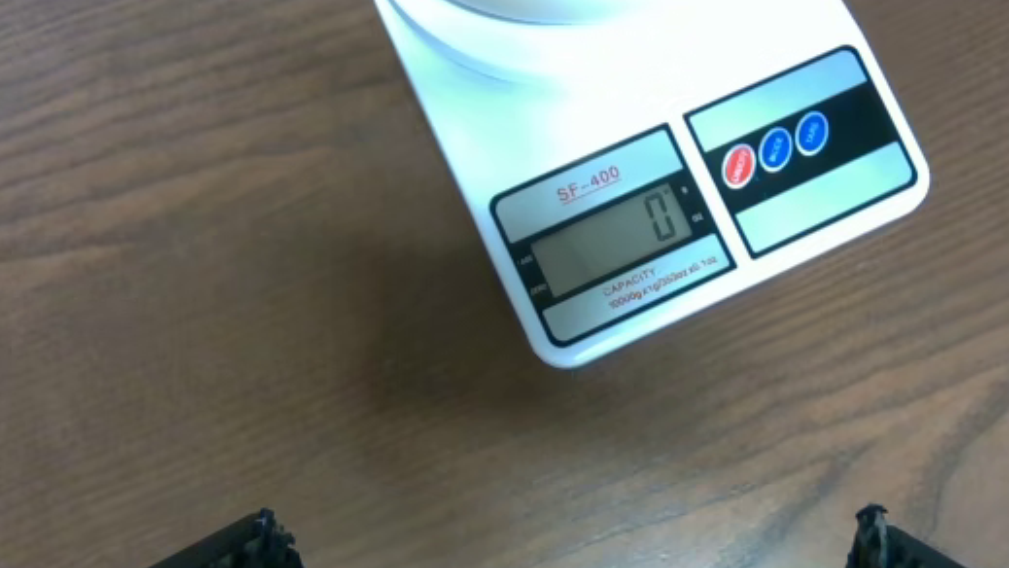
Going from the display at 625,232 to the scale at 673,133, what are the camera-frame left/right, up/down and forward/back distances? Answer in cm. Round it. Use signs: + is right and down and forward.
(2, -3, 0)

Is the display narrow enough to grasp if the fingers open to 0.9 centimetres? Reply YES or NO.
NO

